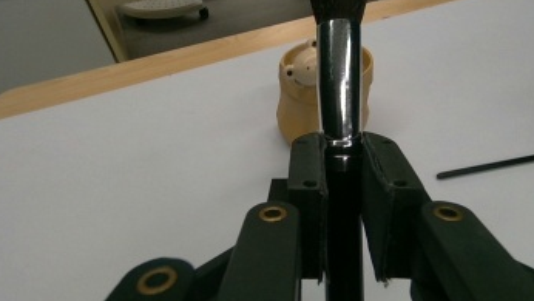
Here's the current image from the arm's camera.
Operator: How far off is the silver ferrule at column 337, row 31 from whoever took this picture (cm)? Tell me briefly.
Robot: In camera coordinates, the silver ferrule at column 337, row 31 has a depth of 8.8 cm.
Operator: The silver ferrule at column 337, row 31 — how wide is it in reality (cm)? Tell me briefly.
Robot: The width across the silver ferrule at column 337, row 31 works out to 1.1 cm.
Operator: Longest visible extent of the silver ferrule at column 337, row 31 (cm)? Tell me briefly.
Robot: Taking its longest dimension, the silver ferrule at column 337, row 31 measures about 3.9 cm.
